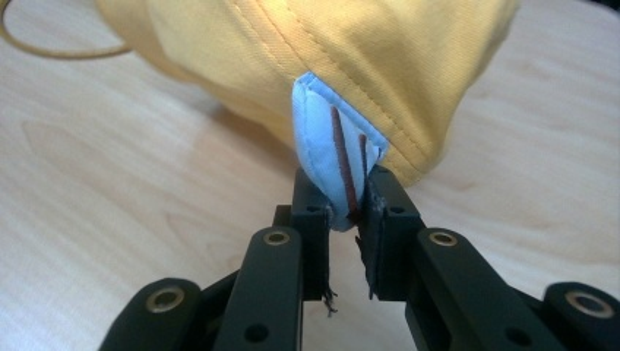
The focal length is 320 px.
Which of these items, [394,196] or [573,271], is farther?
[573,271]

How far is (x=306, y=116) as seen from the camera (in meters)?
0.082

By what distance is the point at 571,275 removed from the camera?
0.615 feet

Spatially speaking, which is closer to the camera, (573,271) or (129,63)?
(573,271)

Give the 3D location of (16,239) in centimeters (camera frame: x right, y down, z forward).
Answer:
(-15.9, 3.5, 17.2)

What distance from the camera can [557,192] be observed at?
0.724 ft

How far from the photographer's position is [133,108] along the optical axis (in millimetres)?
229

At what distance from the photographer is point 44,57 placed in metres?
0.250

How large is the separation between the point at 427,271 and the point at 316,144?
4.1 centimetres

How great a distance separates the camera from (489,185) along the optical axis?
8.63 inches

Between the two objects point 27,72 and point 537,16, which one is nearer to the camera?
point 27,72

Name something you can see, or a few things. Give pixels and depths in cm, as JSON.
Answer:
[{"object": "pale blue tag", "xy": [332, 157], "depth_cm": 8.7}]

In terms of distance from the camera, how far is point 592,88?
0.289 m

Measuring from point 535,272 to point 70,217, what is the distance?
0.895 feet

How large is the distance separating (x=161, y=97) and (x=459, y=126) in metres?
0.229

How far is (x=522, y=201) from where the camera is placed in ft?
0.702

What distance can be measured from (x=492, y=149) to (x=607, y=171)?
0.086 metres

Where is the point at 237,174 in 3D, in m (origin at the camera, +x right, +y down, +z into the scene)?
(-0.046, 0.000, 0.206)
